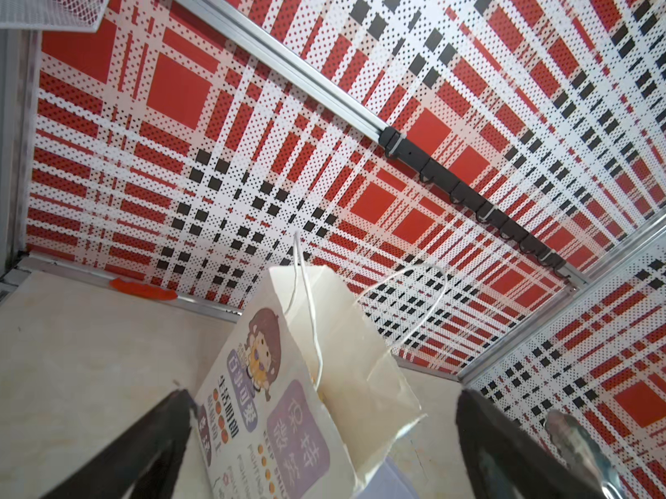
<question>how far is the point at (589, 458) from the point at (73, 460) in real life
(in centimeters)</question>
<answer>~59 cm</answer>
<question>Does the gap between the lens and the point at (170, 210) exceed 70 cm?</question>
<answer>no</answer>
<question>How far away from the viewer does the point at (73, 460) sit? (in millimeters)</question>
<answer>Maybe 317 mm.</answer>
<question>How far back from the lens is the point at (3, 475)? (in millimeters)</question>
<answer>I'd estimate 281 mm.</answer>
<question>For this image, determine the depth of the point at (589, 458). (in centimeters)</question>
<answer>Looks like 33 cm.</answer>
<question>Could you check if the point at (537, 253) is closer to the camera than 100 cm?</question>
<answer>yes</answer>
